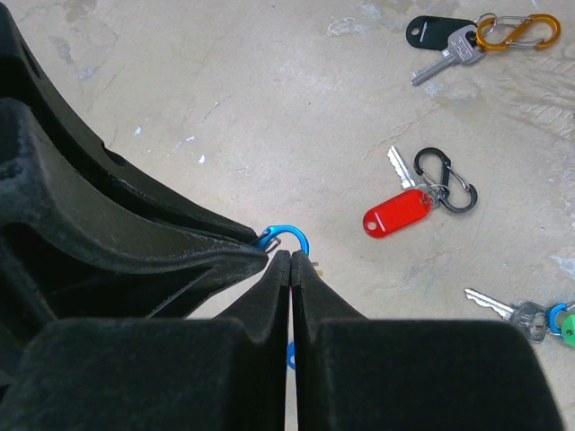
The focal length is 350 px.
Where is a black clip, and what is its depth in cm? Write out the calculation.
Location: (442, 188)
Edges: (419, 151), (470, 209)
Apparent size = sqrt((470 - 419)**2 + (209 - 151)**2) = 77 px
Physical size ~ 5.1 cm
Distance from the camera = focal length * physical size / apparent size = 350 * 5.1 / 77 = 23.2 cm
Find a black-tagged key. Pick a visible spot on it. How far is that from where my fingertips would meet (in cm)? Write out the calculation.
Where the fingertips would meet: pixel (290, 257), depth ~ 15.0 cm
Black-tagged key: pixel (428, 31), depth ~ 24.8 cm
Forward = object depth - fingertip depth = 24.8 - 15.0 = 9.8 cm
Right of the fingertips ~ 9.7 cm
Down from the fingertips ~ -14.9 cm
Straight-line distance = sqrt(forward**2 + right**2 + down**2) = sqrt(9.8**2 + 9.7**2 + (-14.9)**2) = 20.3 cm
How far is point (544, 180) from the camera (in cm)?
22.6
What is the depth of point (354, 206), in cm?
25.8
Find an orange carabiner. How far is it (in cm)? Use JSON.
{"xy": [550, 20], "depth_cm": 22.8}
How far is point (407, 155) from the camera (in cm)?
25.0
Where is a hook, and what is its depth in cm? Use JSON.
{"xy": [270, 233], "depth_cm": 16.1}
